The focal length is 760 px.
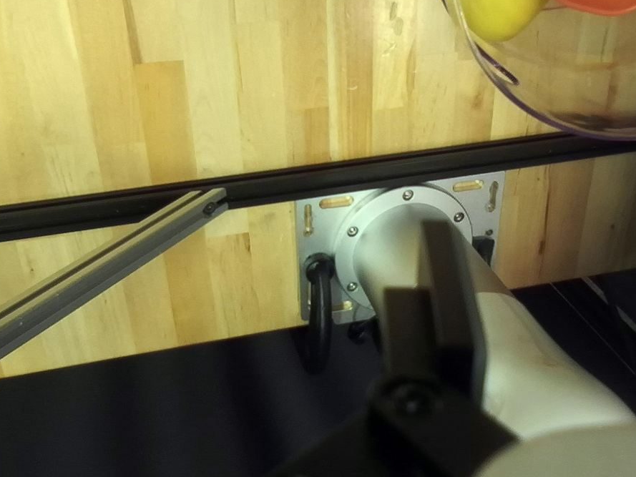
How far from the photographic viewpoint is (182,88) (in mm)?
564

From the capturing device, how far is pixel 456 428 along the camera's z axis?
9.6 cm

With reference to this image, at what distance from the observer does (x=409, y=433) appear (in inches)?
3.76

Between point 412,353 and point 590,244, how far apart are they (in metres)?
0.66

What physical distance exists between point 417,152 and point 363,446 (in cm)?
55.2

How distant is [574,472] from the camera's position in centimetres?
7.1

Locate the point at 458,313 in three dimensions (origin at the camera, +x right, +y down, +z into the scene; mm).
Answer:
(21, 11, 113)

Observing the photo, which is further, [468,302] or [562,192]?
[562,192]

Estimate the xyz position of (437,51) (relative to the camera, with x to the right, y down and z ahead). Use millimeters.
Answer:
(94, -146, 597)

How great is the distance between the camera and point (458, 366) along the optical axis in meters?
0.11

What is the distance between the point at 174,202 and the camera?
22.41 inches

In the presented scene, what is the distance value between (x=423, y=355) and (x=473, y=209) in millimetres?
572

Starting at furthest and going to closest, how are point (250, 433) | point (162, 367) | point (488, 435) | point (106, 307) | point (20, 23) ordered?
point (162, 367) > point (250, 433) > point (106, 307) > point (20, 23) > point (488, 435)

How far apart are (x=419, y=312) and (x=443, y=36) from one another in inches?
19.86

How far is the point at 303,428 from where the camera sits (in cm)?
87.5

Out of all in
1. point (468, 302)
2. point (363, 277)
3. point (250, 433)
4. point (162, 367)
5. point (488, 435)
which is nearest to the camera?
point (488, 435)

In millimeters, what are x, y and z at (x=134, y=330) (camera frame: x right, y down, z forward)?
(-155, 78, 652)

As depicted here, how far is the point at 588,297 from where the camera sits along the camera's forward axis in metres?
0.99

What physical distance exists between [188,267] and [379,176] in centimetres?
17.5

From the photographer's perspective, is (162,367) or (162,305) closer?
(162,305)

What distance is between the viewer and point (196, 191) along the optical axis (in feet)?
1.93

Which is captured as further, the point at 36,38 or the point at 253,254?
the point at 253,254

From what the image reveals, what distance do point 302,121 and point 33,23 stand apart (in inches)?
7.90
